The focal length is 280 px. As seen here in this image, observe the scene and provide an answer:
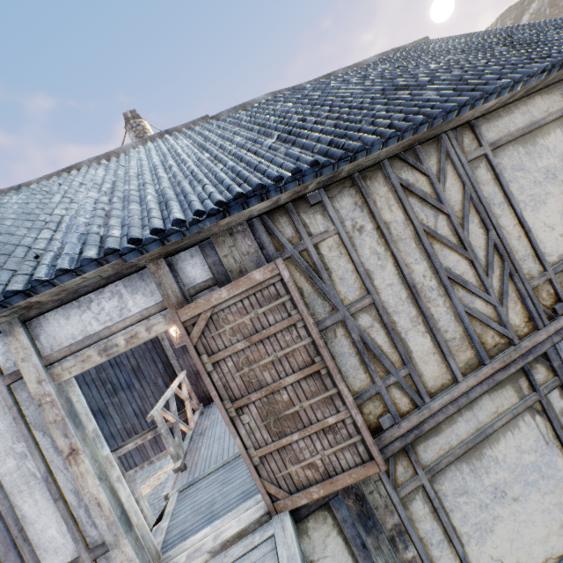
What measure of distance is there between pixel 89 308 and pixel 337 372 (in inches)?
97.3

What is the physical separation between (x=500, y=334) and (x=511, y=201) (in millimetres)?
1690

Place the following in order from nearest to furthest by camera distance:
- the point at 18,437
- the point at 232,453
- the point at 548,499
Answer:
the point at 18,437 < the point at 548,499 < the point at 232,453

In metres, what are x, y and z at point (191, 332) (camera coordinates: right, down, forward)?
(-0.87, 0.49, 2.72)

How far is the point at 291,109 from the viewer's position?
15.3ft

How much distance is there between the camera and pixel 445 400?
3.18 m

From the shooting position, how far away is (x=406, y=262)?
10.8 feet

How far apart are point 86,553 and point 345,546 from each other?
2.45 m

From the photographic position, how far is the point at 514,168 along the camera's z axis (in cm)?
366

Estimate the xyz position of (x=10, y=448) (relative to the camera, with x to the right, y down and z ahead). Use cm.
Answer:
(-245, 151, 255)

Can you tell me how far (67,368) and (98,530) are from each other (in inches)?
59.9

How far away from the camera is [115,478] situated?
279cm

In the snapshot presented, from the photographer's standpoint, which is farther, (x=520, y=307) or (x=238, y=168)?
(x=520, y=307)

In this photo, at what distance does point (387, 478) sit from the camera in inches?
119

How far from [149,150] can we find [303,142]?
10.7ft

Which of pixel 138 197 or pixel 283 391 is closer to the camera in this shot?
pixel 283 391

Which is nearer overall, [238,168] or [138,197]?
[238,168]

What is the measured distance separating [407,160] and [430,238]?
3.22 feet

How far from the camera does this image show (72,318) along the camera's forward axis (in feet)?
8.91

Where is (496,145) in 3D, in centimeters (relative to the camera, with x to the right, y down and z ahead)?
(276, -174, 361)

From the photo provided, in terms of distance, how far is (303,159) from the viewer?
2.63 meters

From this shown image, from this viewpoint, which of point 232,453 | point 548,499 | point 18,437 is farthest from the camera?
point 232,453

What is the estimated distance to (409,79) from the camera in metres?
4.15
